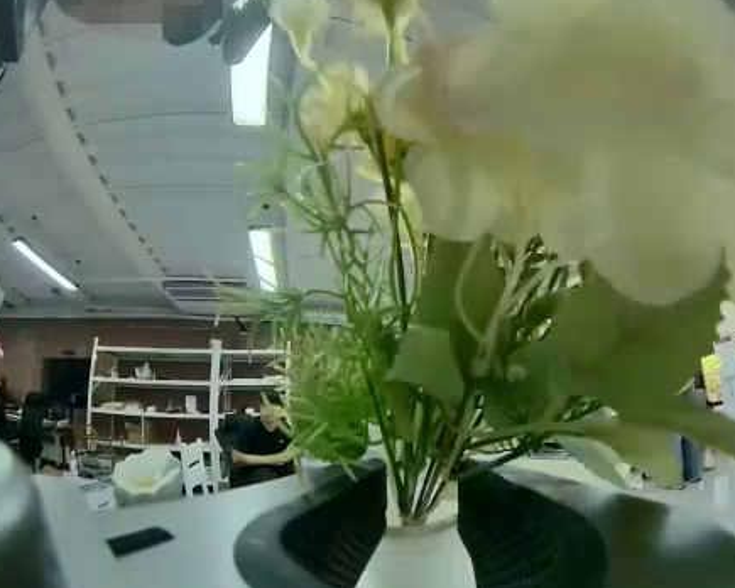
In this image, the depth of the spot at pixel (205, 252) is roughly 3.0 m.
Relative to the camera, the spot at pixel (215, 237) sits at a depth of 2.8 m.
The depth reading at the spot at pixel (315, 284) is 3.7 m.
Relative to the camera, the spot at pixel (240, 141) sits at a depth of 1.8 m.
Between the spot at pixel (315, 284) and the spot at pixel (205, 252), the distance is 1.5 m.
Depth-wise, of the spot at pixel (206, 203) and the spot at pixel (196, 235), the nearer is the spot at pixel (206, 203).
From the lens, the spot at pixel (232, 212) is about 2.5 m away.
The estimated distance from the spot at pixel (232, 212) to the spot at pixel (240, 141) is 0.8 m.
